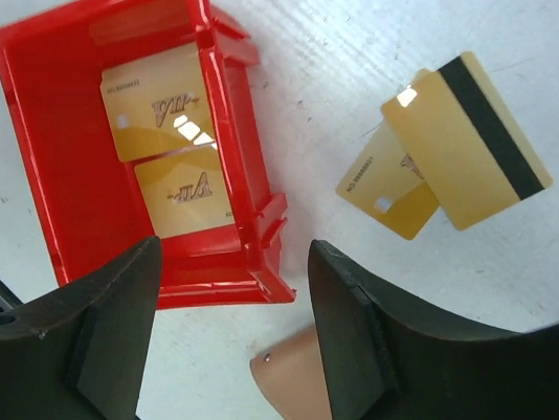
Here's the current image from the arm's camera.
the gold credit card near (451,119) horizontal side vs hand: Right
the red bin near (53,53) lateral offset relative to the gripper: Left 10 centimetres
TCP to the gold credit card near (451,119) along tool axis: 10 centimetres
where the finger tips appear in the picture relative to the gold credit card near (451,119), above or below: Below
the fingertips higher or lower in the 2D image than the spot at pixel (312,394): Higher
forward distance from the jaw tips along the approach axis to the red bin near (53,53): 12 centimetres
